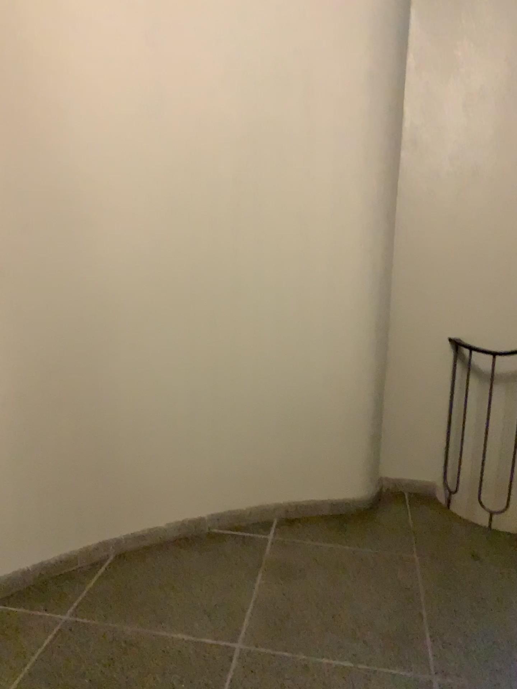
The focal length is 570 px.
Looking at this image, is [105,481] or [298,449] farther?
[298,449]

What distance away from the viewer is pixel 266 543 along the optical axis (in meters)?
2.66

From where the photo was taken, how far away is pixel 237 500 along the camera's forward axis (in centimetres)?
287

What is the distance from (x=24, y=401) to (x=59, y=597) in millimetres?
790

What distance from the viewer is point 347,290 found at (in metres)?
2.79

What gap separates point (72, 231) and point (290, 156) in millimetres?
1026

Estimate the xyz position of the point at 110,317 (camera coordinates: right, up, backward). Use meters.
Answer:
(-0.62, 0.08, -2.40)

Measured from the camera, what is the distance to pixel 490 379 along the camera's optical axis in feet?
10.1

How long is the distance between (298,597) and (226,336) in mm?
1159

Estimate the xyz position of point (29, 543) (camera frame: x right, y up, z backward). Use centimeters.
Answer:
(-94, -85, -235)

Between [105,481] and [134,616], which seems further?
[105,481]

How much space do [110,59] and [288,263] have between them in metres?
1.13

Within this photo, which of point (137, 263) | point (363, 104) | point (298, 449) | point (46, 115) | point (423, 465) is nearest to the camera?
point (46, 115)

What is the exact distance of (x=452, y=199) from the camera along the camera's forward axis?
9.63 feet

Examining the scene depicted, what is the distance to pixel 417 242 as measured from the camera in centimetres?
301

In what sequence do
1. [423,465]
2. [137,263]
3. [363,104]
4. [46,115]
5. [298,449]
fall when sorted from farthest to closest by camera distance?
[423,465] → [298,449] → [363,104] → [137,263] → [46,115]

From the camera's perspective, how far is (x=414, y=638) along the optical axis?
2.09 metres

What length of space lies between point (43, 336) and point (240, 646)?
137cm

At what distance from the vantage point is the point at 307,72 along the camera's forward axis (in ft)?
8.27

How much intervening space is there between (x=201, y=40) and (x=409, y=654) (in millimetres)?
2488

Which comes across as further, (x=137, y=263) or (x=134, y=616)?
(x=137, y=263)

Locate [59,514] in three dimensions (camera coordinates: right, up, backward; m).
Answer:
(-0.84, -0.75, -2.42)

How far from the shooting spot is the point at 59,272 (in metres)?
2.24
